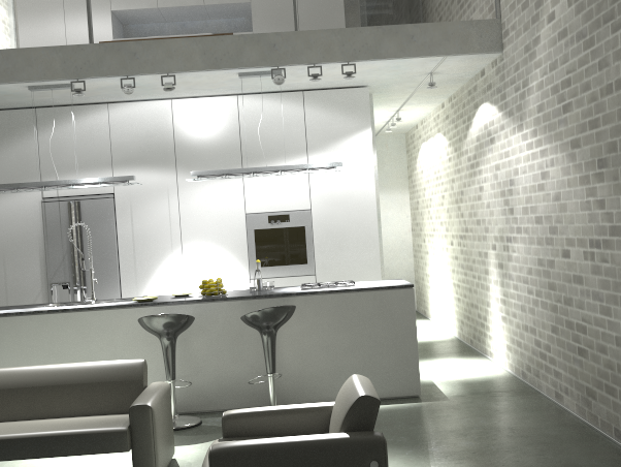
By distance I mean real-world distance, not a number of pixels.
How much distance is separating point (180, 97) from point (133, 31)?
3324 mm

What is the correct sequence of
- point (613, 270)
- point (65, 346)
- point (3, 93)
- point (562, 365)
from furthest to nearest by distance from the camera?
1. point (3, 93)
2. point (65, 346)
3. point (562, 365)
4. point (613, 270)

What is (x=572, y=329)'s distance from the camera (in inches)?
266

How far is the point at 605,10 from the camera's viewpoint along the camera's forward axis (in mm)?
5640

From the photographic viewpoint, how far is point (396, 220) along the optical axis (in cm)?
1549

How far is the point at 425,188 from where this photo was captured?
13596mm

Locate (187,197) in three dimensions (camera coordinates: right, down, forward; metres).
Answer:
(-1.31, -0.38, 9.74)

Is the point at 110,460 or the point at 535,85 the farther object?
the point at 535,85

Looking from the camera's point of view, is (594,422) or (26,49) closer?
(594,422)

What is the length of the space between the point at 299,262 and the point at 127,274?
183cm

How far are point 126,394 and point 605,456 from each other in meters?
3.10

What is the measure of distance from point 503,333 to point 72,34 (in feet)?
22.0

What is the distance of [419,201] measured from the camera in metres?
14.3

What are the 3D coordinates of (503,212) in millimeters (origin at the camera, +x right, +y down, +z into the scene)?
(1837, -200, 8672)

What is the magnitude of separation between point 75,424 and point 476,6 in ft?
19.5

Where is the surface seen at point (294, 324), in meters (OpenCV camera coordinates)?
(-0.14, 0.79, 7.87)

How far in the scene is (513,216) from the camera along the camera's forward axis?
27.3ft

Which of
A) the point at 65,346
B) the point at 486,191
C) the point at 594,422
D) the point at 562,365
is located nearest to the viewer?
the point at 594,422

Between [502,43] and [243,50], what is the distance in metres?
2.34

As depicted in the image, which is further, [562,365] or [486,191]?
[486,191]

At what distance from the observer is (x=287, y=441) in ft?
14.0

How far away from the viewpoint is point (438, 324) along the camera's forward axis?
514 inches

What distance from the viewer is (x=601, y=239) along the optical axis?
5965mm
